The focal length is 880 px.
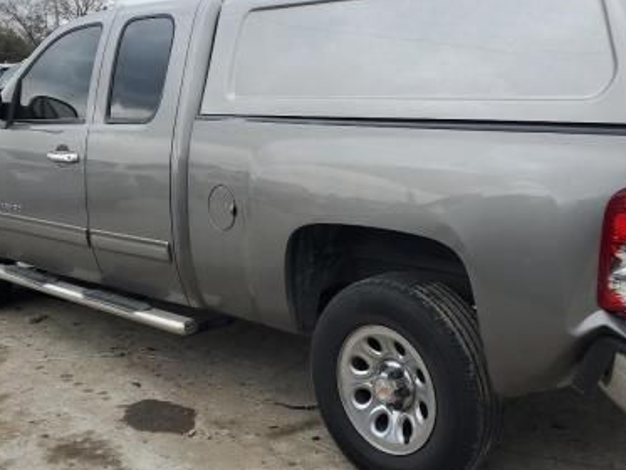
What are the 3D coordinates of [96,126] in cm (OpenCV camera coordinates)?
(-111, -56, 464)

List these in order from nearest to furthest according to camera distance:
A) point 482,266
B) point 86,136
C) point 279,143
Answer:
point 482,266 < point 279,143 < point 86,136

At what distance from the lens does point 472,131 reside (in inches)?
117

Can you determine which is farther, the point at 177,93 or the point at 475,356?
the point at 177,93

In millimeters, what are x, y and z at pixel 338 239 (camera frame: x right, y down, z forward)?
(108, 18, 3708)

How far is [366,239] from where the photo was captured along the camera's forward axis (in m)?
3.62

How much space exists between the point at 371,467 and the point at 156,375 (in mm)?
1791

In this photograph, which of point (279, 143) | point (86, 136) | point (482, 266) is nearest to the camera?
point (482, 266)

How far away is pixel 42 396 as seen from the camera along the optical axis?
466 centimetres

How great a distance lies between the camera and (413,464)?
3327 mm

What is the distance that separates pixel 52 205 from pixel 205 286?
1.31 meters

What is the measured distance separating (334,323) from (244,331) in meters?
2.16

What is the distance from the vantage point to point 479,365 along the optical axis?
309 cm

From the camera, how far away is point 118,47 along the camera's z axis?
467 cm

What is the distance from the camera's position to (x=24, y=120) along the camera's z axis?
17.2 ft

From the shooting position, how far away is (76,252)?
16.2ft

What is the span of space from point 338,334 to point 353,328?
0.09 metres

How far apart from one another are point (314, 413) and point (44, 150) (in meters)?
2.10

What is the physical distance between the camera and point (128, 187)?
14.3 feet

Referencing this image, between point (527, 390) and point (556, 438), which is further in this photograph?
point (556, 438)

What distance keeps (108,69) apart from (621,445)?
124 inches

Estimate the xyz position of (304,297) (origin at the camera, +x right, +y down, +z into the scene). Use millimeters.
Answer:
(-34, 272, 3816)

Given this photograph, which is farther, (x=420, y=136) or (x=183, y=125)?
(x=183, y=125)
